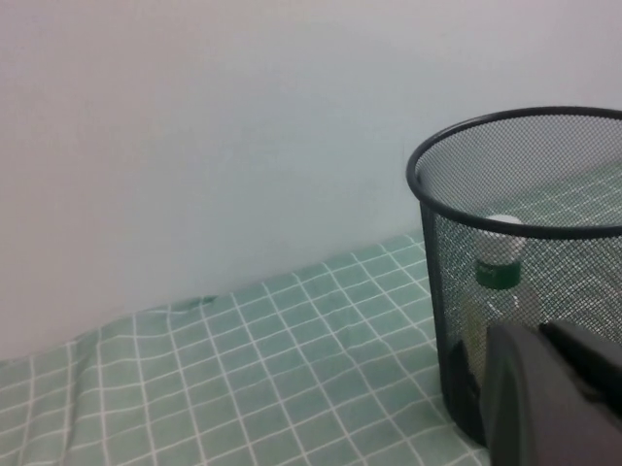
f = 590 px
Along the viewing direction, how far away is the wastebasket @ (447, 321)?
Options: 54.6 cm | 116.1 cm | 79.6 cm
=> 54.6 cm
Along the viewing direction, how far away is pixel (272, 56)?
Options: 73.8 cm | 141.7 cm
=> 73.8 cm
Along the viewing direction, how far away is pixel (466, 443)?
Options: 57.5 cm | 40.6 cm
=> 57.5 cm
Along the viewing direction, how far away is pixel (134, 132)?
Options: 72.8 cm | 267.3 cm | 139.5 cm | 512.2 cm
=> 72.8 cm
